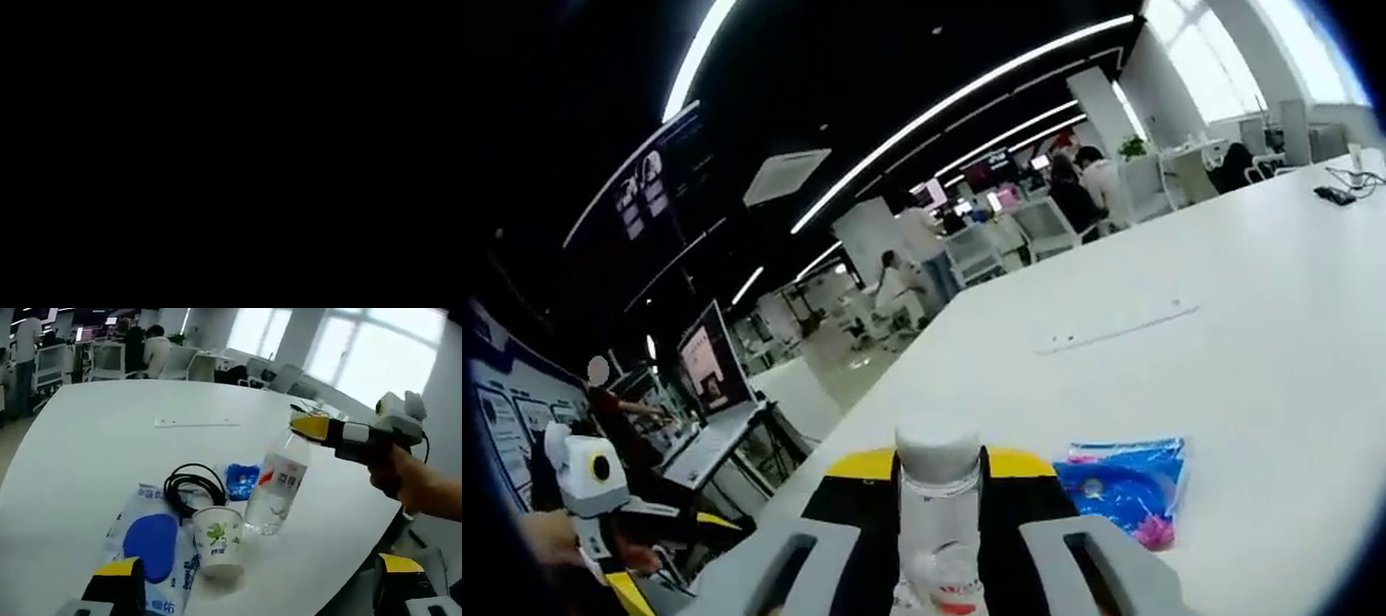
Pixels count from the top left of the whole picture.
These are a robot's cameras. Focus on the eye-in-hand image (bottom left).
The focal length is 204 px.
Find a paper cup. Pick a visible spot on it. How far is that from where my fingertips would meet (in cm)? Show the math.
Where the fingertips would meet: at (249, 552), depth ~ 12.4 cm
Paper cup: at (218, 539), depth ~ 23.7 cm
Forward = object depth - fingertip depth = 23.7 - 12.4 = 11.3 cm
Right of the fingertips ~ -4.1 cm
Down from the fingertips ~ 2.9 cm
Distance = sqrt(forward**2 + right**2 + down**2) = sqrt(11.3**2 + (-4.1)**2 + 2.9**2) = 12.4 cm
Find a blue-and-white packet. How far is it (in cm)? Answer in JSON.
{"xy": [153, 551], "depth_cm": 23.5}
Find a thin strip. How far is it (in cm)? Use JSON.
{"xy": [197, 422], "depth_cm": 61.7}
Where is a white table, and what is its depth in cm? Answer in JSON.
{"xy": [99, 439], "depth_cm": 39.5}
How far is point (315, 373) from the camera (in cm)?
259.4
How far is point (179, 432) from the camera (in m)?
0.536
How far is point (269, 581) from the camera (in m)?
0.267
